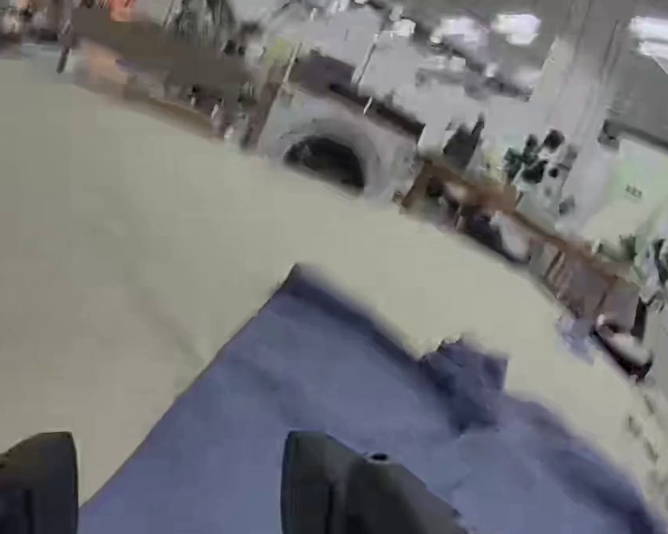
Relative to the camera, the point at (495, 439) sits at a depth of four hundred eighty-nine millimetres.
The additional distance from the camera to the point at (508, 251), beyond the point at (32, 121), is four thousand one hundred forty-six millimetres.
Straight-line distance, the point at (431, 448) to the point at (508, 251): four thousand six hundred fifty-two millimetres.
